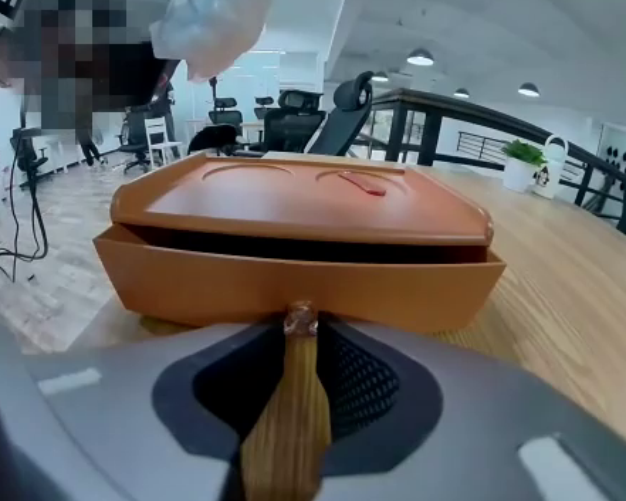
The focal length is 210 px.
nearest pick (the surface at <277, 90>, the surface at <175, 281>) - The surface at <175, 281>
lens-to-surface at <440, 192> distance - 16.0cm
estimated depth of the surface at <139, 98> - 12.6cm
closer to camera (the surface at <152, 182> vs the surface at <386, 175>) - The surface at <152, 182>
